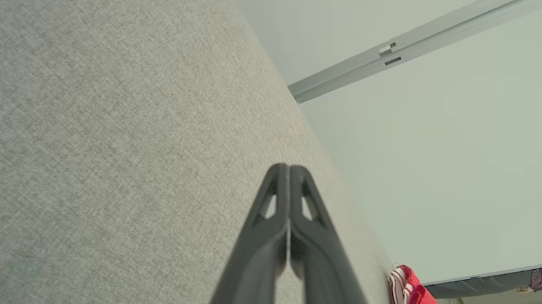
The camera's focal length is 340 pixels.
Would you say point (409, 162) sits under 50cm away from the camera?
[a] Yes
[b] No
[b]

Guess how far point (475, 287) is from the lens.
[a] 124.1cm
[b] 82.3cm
[a]

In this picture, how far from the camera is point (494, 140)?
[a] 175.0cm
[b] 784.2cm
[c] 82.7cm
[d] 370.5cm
[c]

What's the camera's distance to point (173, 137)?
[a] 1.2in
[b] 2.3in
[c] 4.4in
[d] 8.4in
[d]

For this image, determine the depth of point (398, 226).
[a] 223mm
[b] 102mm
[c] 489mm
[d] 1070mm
[d]

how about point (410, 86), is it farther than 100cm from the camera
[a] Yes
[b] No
[b]

